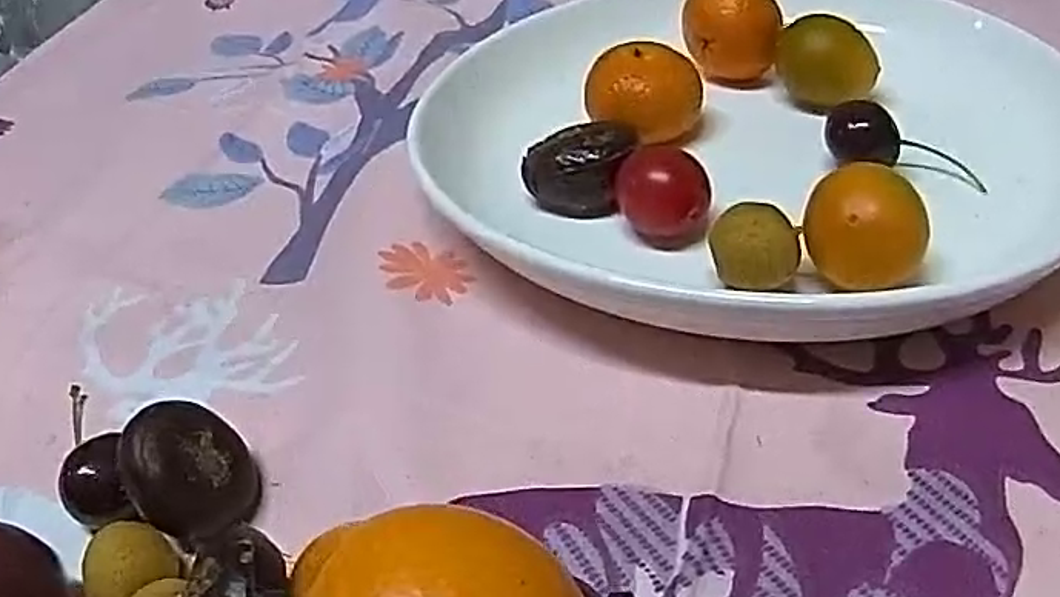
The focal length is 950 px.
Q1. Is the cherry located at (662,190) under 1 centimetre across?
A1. No.

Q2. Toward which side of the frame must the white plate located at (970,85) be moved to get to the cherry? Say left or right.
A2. Left.

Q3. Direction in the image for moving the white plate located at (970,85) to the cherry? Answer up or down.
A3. Down.

